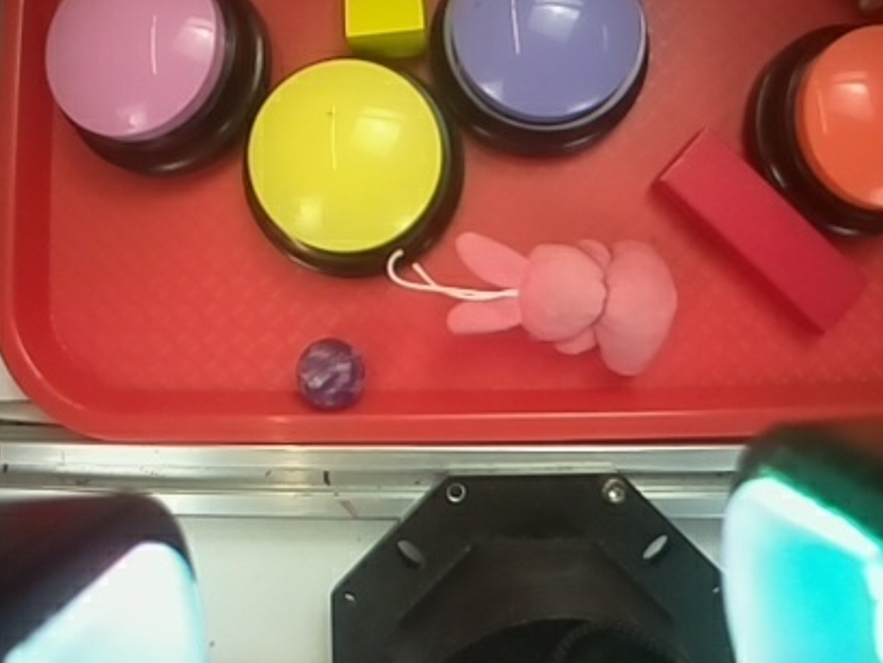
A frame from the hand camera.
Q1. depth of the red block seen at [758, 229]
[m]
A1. Somewhere near 0.276 m.

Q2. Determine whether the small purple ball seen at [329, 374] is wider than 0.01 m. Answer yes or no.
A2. yes

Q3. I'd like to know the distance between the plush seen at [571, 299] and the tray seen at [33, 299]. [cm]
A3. They're about 21.3 cm apart.

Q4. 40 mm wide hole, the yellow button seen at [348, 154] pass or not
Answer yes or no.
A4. no

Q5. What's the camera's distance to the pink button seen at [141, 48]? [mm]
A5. The camera is 248 mm from the pink button seen at [141, 48].

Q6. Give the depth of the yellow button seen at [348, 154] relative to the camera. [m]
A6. The camera is 0.251 m from the yellow button seen at [348, 154].

